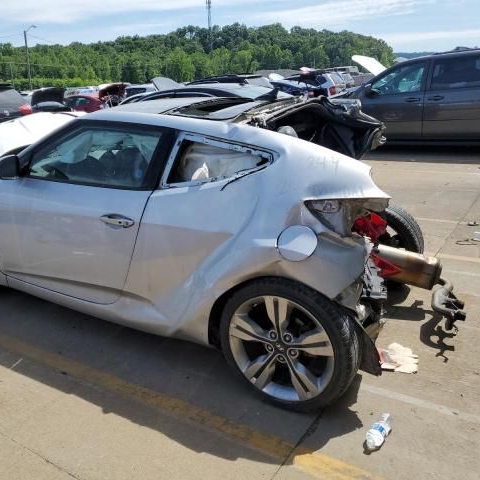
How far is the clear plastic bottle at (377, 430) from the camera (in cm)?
268.9
